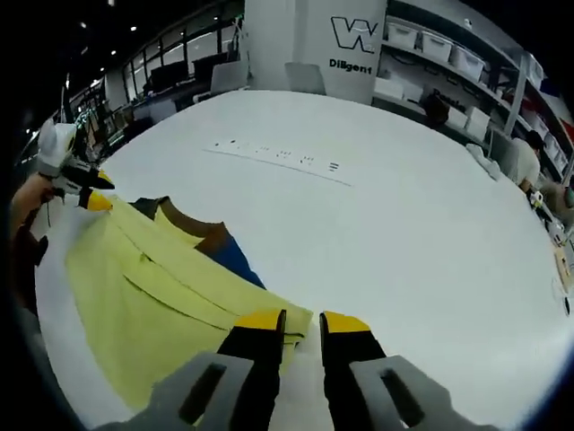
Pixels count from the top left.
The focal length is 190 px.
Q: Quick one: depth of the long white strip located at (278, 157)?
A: 29.7 cm
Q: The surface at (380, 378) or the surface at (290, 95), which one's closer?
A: The surface at (380, 378)
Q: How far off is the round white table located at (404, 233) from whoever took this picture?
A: 20.4 cm
